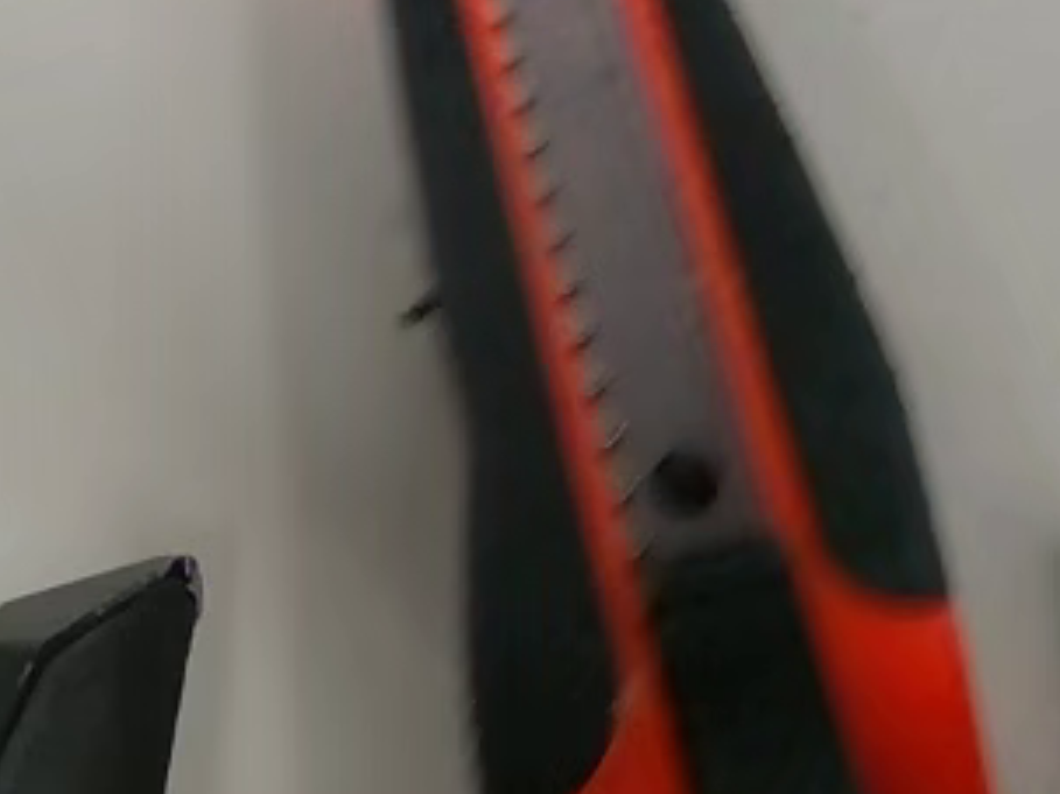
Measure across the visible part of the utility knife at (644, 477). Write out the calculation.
Actual size ≈ 3.2 cm
Opposite edges: (468, 499), (916, 445)
Apparent size = √((916 − 468)² + (499 − 445)²) = 451 px
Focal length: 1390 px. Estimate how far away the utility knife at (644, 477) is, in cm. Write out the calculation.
Distance from the camera = focal length × actual size / apparent size = 1390 × 3.2 / 451 = 9.9 cm
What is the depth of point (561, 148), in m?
0.11
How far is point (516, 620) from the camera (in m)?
0.10
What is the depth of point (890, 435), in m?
0.10
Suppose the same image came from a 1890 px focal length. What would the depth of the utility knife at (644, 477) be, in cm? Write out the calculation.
Distance from the camera = focal length × actual size / apparent size = 1890 × 3.2 / 451 = 13.4 cm
